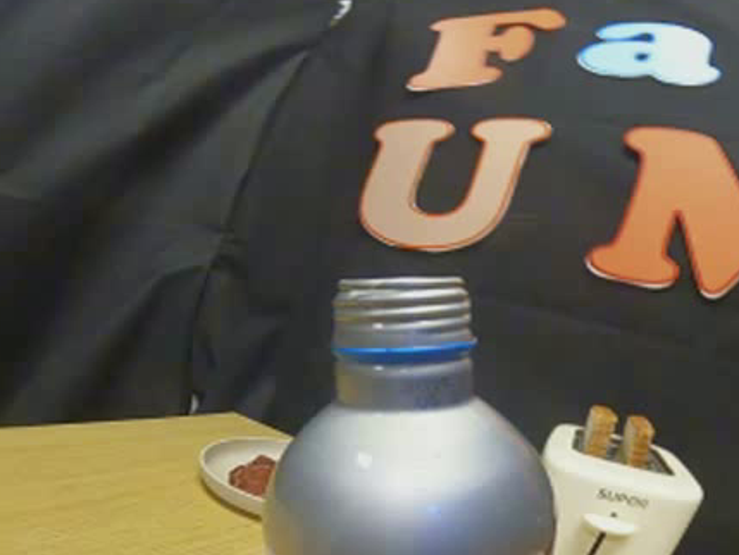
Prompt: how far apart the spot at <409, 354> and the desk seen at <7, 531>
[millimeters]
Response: Approx. 360mm

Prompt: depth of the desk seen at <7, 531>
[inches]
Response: Approx. 11.4in

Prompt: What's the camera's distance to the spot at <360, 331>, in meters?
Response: Approx. 0.105m

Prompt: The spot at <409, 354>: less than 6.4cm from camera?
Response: No

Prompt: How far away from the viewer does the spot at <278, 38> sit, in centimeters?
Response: Approx. 100.4cm

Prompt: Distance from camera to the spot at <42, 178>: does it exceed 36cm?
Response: Yes

